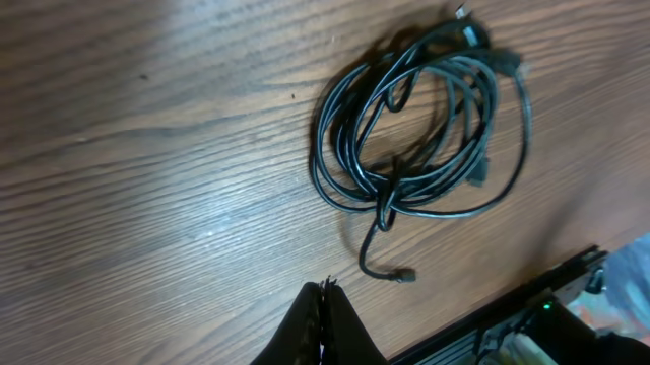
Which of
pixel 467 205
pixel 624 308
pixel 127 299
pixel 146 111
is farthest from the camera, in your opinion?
pixel 624 308

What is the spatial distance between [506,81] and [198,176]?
9.18 inches

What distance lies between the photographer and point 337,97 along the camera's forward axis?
194 mm

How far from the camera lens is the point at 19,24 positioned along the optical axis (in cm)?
12.8

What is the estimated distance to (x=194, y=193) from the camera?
193 mm

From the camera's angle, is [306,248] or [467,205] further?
[467,205]

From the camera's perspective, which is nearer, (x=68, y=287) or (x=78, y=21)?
(x=78, y=21)

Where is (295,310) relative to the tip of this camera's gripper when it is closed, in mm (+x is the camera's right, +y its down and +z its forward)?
(-6, -5, -21)

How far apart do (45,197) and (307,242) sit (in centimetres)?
15.8

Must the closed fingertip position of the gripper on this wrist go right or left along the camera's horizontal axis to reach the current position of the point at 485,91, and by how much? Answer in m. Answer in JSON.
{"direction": "right", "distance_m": 0.105}

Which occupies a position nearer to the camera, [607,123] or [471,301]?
[607,123]

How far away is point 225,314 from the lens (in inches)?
9.95

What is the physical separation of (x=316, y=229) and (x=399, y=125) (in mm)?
97

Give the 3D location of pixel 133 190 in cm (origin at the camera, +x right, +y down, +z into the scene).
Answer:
(-10.4, 0.4, 17.7)

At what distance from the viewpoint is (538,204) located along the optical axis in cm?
37.0

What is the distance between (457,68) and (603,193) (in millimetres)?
367

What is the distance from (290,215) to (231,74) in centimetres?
10.3

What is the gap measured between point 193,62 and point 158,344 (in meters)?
0.203

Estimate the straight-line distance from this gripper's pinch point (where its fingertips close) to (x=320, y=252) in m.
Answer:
0.168

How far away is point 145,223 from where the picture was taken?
0.621 ft

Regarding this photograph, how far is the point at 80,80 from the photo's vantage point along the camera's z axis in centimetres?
14.4

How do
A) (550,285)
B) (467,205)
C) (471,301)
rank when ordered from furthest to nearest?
(550,285) → (471,301) → (467,205)

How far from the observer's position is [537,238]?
16.21 inches

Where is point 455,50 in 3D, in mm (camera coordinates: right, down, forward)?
(75, -77, 190)

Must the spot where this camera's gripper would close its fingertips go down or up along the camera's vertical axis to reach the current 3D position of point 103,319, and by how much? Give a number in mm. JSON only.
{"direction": "down", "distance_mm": 54}

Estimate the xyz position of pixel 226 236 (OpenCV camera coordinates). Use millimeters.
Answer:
(-65, 35, 217)

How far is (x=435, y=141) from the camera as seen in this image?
0.240 meters
